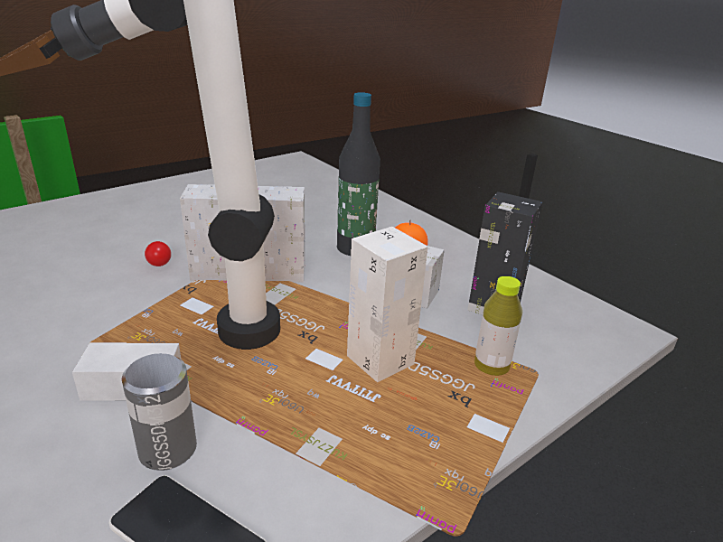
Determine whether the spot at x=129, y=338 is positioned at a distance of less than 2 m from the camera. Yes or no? yes
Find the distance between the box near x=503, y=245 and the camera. about 0.874 m
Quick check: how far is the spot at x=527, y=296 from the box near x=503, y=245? about 0.173 m
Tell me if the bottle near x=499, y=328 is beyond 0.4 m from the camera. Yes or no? yes
